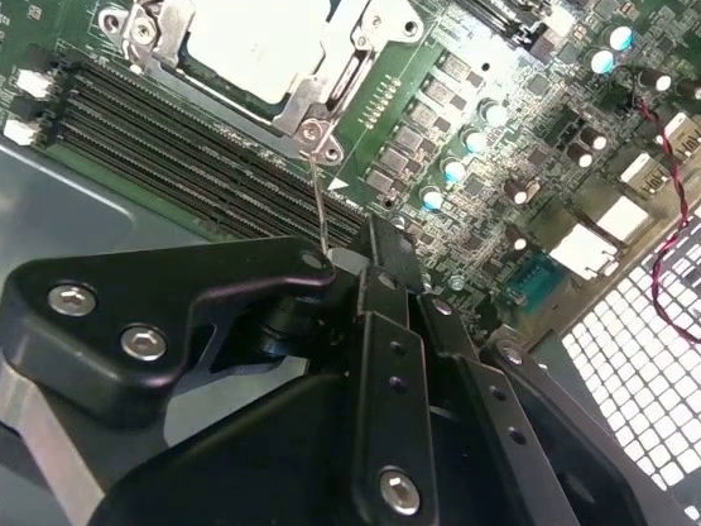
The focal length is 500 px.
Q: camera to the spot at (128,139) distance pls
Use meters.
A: Estimated at 0.205 m.
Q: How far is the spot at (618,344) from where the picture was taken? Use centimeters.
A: 18.4 cm or so.
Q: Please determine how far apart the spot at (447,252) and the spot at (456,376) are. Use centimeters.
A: Estimated: 14.2 cm.
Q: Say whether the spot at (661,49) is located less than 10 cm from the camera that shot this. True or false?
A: false
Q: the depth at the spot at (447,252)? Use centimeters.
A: Looks like 23.4 cm.
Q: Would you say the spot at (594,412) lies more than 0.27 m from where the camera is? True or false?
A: false
